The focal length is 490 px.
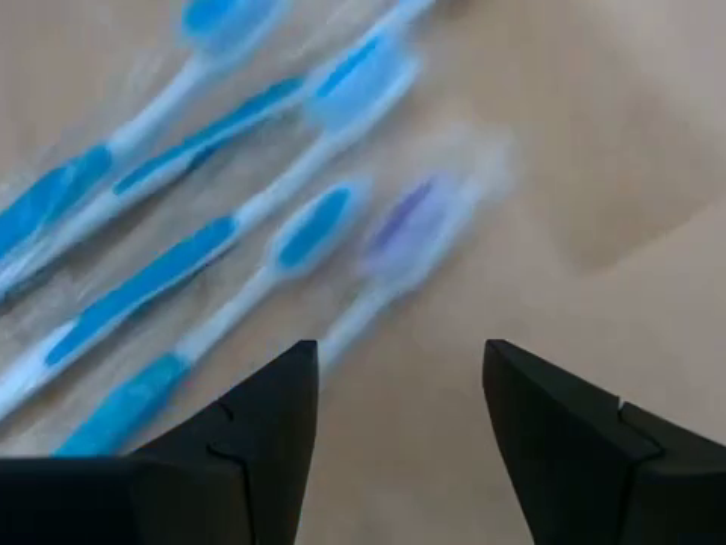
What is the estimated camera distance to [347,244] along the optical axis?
13.3cm

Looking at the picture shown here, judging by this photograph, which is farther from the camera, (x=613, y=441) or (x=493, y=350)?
(x=493, y=350)

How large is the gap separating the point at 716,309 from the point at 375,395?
0.086 meters

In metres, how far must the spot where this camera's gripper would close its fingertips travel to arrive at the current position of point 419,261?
0.031

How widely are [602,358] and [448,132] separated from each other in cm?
7.1

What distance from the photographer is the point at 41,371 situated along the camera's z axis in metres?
0.132

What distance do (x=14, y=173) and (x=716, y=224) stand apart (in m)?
0.201

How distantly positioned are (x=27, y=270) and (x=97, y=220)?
2.4 centimetres

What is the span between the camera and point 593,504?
0.066 meters

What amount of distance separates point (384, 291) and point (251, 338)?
38mm

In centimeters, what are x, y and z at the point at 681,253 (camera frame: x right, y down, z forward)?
(8.0, -0.5, 12.3)

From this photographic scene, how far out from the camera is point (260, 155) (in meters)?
0.141

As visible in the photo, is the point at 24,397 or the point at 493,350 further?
the point at 24,397

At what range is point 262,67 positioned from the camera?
14.7cm

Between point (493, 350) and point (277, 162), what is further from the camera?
point (277, 162)

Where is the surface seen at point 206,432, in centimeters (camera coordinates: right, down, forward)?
(-2.1, 2.1, 6.3)

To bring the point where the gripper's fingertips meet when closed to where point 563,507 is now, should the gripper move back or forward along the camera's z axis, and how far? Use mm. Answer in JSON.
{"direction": "back", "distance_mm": 36}

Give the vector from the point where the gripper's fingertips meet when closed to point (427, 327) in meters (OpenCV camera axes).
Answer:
(0.008, -0.005, 0.017)

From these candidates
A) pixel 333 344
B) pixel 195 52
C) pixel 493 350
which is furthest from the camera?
pixel 195 52

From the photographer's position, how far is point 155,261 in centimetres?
13.6

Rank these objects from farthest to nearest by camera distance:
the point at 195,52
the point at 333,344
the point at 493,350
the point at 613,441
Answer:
the point at 195,52, the point at 333,344, the point at 493,350, the point at 613,441

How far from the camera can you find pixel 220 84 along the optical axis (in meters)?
0.147

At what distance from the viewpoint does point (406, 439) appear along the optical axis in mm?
122

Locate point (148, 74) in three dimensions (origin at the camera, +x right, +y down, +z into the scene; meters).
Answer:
(-0.067, -0.062, 0.151)

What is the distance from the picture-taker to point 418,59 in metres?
0.142

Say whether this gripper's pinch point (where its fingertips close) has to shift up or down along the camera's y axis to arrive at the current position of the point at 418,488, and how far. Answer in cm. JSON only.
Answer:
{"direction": "down", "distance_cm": 3.4}
